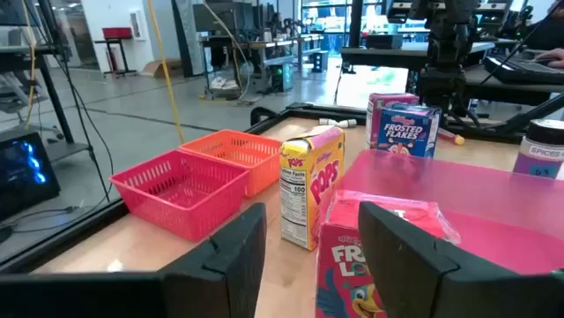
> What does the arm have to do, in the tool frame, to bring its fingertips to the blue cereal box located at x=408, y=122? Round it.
It's 16 centimetres right, 3 centimetres down and 29 centimetres forward in the gripper's frame.
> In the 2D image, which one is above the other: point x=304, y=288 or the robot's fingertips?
The robot's fingertips appear above point x=304, y=288 in the 2D image.
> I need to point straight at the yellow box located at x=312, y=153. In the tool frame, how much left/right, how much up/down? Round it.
The sideways and vertical offset from the gripper's axis to the yellow box located at x=312, y=153 is 2 centimetres right and 3 centimetres down.
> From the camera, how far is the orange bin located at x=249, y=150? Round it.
51 centimetres or so.
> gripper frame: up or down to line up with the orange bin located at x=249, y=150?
To aim directly at the orange bin located at x=249, y=150, the end effector must shift, in its own frame, down.
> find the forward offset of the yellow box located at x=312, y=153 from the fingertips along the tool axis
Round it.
Around 17 centimetres to go.
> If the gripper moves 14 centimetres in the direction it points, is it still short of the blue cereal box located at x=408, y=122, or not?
Yep.
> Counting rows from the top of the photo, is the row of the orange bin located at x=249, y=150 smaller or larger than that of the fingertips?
The row number is smaller for the orange bin located at x=249, y=150.
